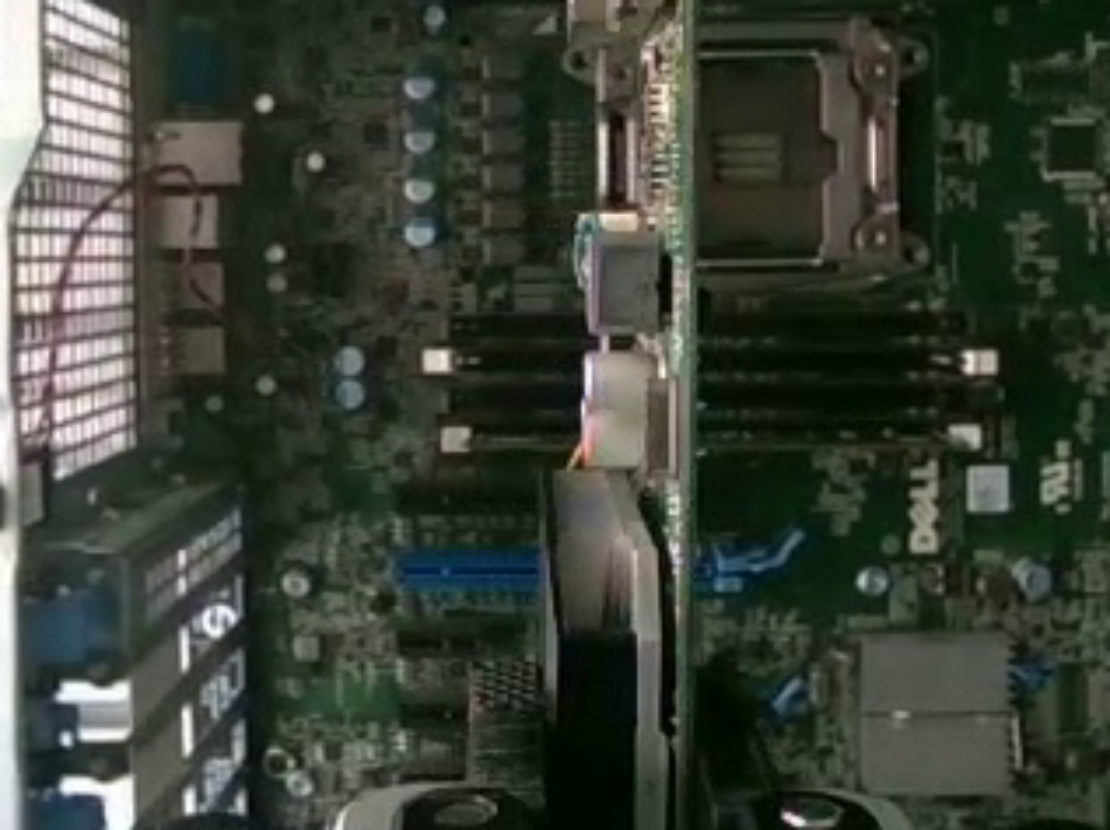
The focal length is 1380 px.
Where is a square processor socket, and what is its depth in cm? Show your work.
Location: (800, 173)
Edges: (808, 22), (808, 271)
Apparent span = 271 - 22 = 249 px
Actual span ~ 7.0 cm
Distance = focal length * actual span / apparent span = 1380 * 7.0 / 249 = 38.8 cm
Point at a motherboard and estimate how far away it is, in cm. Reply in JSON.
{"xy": [968, 68], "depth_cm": 38.8}
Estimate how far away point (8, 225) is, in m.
0.25
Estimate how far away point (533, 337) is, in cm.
39.0
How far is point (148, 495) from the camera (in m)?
0.35
